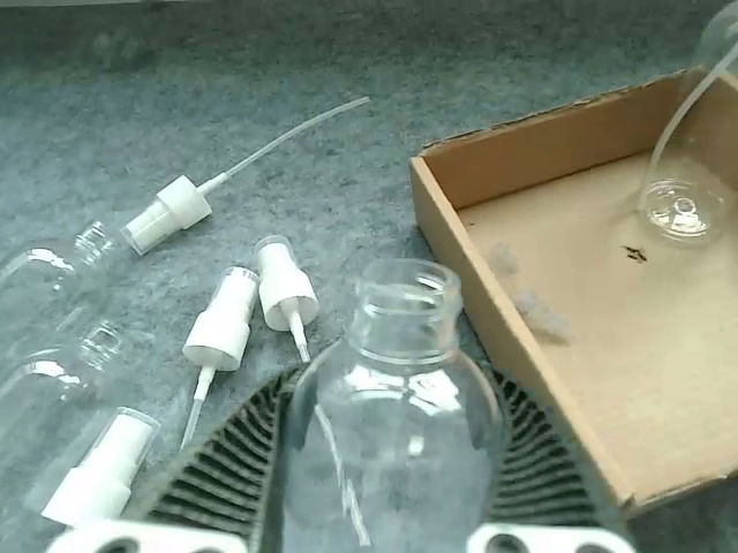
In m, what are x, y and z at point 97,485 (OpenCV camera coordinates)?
(-0.096, 0.070, 0.176)

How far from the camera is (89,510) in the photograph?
6.72 inches

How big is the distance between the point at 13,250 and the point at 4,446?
4.42 inches

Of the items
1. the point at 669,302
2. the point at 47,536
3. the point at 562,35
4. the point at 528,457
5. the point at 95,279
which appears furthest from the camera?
the point at 562,35

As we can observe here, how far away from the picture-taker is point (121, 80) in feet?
1.191

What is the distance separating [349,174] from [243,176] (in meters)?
0.060

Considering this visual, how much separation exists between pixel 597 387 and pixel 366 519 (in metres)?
0.137

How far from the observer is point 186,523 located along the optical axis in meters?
0.073

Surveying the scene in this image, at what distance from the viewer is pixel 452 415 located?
0.304 ft

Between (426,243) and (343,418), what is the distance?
163mm

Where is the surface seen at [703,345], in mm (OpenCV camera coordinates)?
(125, 27, 203)

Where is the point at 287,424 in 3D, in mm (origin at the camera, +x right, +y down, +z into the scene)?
(-18, 28, 99)

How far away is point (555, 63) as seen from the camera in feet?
1.076

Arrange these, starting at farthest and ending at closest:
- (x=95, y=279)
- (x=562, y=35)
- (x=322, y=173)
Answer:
(x=562, y=35)
(x=322, y=173)
(x=95, y=279)

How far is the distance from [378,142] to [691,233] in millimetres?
165

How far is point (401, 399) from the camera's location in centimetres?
9.2

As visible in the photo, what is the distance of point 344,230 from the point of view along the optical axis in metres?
0.259

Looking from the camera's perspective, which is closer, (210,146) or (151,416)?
(151,416)

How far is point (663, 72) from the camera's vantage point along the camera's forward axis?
31.4 centimetres

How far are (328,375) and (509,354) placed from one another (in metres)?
0.094

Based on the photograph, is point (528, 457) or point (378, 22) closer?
point (528, 457)

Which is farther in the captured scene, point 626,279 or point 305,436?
point 626,279

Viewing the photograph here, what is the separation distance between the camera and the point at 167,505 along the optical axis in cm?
7.5
